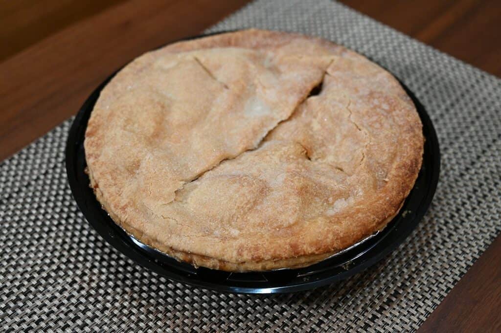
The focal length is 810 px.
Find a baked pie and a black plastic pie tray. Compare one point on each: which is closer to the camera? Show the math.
Baked pie: at (252, 149), depth ≈ 61.6 cm
Black plastic pie tray: at (256, 278), depth ≈ 55.5 cm
Comparison: 55.5 < 61.6
Closer: black plastic pie tray
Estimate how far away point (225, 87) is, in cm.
66.1
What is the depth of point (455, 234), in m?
0.633
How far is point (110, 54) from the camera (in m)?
0.804
